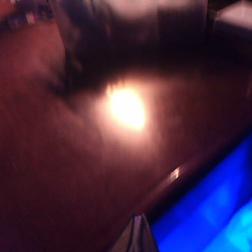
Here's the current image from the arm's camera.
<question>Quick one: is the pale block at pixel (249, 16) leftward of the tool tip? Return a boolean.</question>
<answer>False</answer>
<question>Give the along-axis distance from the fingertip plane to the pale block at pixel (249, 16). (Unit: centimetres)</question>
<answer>34.7 centimetres.</answer>
